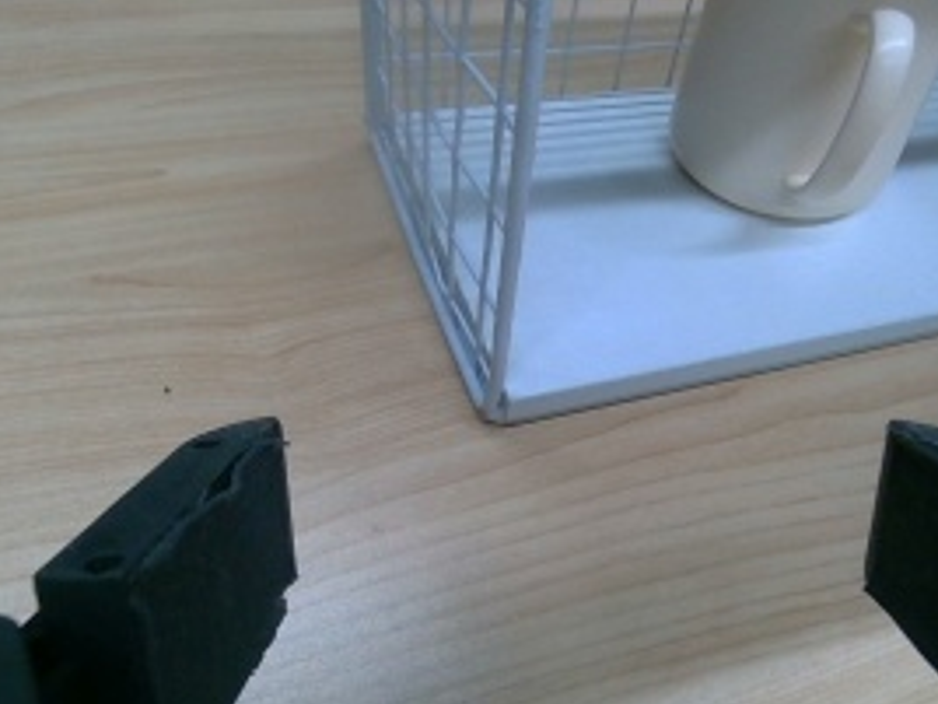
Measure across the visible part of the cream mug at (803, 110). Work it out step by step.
Actual span ≈ 8.0 cm
Endpoints: (673, 110), (918, 110)
Span in the image = 918 − 673 = 245 px
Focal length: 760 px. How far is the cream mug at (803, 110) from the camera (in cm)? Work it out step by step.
Distance from the camera = focal length × actual span / span in the image = 760 × 8.0 / 245 = 24.8 cm
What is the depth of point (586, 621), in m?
0.191
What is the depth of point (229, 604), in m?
0.079
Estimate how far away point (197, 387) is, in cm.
22.5
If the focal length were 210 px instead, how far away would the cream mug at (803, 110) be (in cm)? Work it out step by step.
Distance from the camera = focal length × actual span / span in the image = 210 × 8.0 / 245 = 6.9 cm
